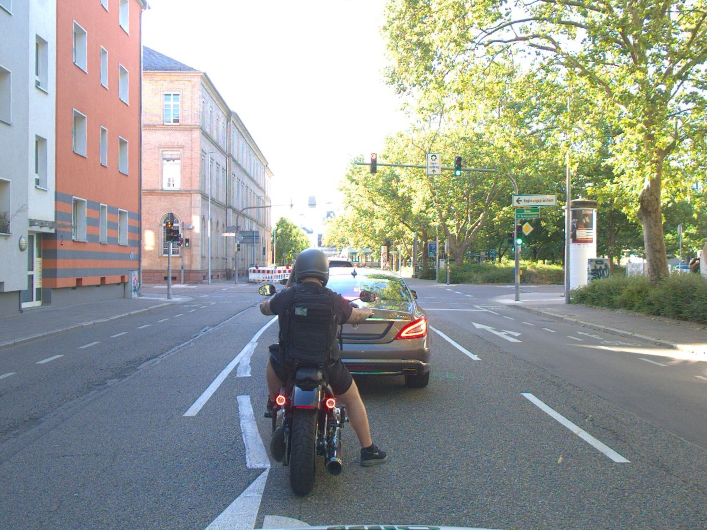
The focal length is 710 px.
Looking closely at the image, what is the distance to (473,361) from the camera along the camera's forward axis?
11.3 meters

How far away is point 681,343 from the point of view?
46.8ft

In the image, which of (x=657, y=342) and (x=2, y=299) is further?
(x=2, y=299)

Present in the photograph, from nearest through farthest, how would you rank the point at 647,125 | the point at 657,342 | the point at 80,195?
the point at 657,342
the point at 647,125
the point at 80,195

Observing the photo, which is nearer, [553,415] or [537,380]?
[553,415]

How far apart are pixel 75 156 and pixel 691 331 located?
18742 millimetres

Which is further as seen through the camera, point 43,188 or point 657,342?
point 43,188

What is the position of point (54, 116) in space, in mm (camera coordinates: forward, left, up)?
(21580, 9093, 4313)

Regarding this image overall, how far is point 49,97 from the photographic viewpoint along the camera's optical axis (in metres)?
21.1

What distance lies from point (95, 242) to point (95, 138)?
351 centimetres

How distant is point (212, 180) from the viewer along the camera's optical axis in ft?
176

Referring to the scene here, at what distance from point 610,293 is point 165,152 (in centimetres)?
3354

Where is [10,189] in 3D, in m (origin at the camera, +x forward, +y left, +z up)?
(18.60, 8.99, 1.90)

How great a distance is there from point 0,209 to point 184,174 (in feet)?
98.4

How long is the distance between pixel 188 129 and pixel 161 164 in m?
2.90

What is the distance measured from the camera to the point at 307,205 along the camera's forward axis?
170 feet

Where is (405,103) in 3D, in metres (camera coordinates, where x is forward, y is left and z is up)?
(21.79, -1.60, 4.70)

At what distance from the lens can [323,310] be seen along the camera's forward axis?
4853 mm

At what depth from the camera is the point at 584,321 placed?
19754mm

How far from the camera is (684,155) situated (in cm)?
2623

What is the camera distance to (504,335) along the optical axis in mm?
15702

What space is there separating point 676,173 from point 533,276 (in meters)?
27.9

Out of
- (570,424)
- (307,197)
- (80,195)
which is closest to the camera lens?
(570,424)
